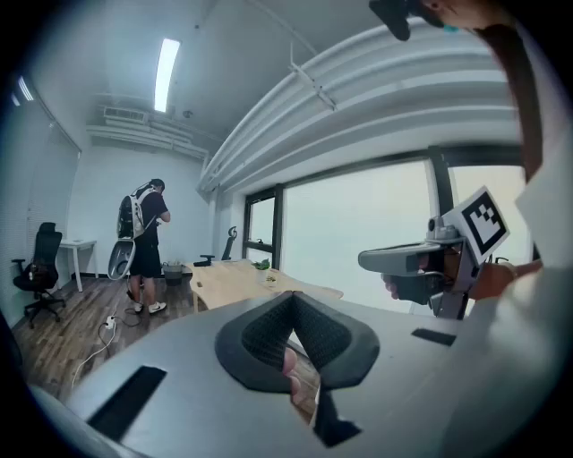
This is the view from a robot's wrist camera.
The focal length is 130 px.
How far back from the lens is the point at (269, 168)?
1.6 meters

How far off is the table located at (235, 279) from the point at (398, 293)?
1.1 meters

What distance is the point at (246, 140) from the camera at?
1.4 meters

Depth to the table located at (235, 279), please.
1.0 meters

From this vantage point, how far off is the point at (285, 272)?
1.8 meters

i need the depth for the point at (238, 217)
2.4 meters

